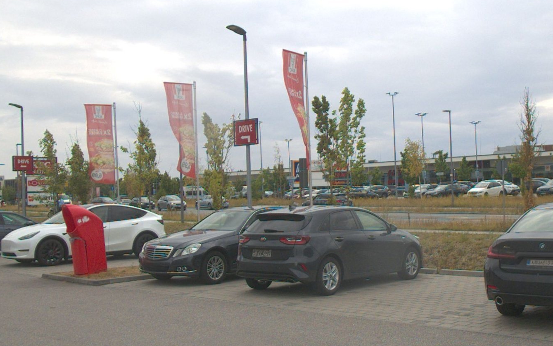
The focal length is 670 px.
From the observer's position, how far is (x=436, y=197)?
60.8m

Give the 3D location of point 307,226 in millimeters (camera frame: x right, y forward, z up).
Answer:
(516, 11078, -855)

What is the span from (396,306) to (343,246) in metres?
1.95

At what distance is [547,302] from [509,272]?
566 millimetres

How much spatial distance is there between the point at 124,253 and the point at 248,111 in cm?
567

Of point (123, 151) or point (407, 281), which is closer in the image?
point (407, 281)

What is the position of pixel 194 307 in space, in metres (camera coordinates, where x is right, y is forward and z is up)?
(-1.27, 10.34, -1.98)

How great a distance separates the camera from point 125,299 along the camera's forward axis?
37.8ft

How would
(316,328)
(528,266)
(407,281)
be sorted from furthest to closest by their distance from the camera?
(407,281) → (316,328) → (528,266)

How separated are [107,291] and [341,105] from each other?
10.3 m

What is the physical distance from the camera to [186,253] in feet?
42.9

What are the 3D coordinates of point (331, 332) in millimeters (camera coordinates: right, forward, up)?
(648, 7870, -1809)

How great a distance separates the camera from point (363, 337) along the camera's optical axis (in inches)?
294

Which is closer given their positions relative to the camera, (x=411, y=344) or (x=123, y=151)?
(x=411, y=344)

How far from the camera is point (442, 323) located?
8.21m

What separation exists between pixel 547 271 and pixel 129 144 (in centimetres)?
2614

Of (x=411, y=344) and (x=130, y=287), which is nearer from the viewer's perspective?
(x=411, y=344)

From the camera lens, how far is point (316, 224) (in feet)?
36.7

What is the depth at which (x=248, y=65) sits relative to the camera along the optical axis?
18.2m

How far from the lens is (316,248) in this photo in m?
10.9

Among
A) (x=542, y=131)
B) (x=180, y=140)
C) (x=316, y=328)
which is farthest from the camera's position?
(x=180, y=140)

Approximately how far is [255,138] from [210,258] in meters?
5.41

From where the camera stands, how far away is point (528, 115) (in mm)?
25794
